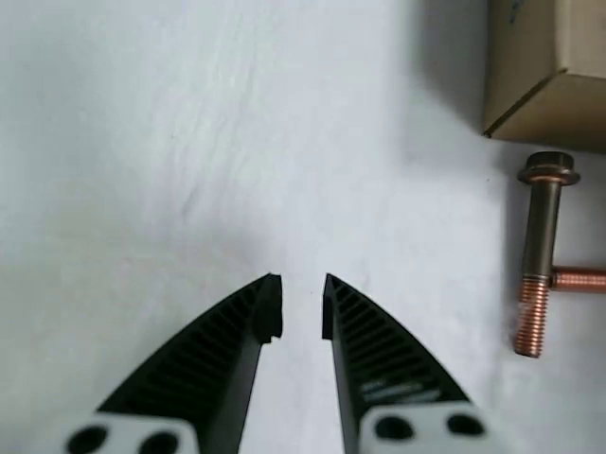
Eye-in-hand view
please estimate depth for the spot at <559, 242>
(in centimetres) 16.4cm
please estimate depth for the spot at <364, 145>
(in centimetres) 17.3cm
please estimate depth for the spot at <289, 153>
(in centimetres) 17.2cm
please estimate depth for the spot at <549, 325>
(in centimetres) 15.8cm
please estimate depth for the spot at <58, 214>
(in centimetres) 16.6cm
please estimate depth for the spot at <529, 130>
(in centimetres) 16.2cm
